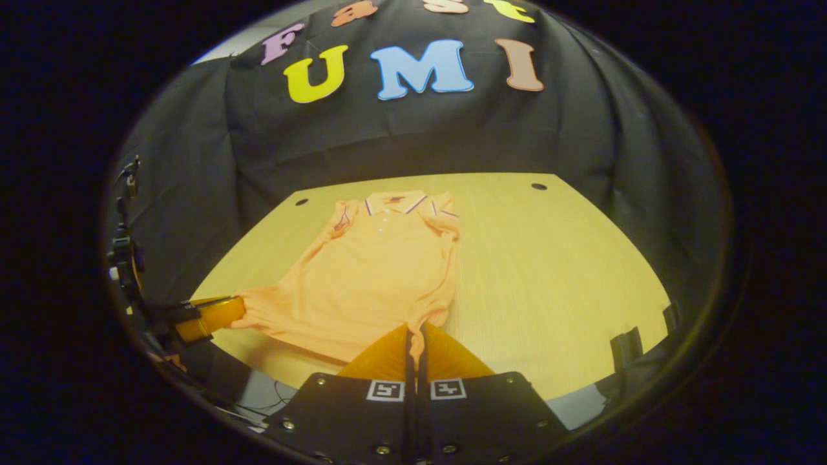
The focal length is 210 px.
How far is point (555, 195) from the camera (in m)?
0.519
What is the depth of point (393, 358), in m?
0.097
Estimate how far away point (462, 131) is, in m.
0.633
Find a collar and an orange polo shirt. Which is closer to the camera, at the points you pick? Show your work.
Collar: pixel (400, 202), depth: about 55.5 cm
Orange polo shirt: pixel (369, 281), depth: about 34.2 cm
Compare the depths: 34.2 < 55.5
Closer: orange polo shirt
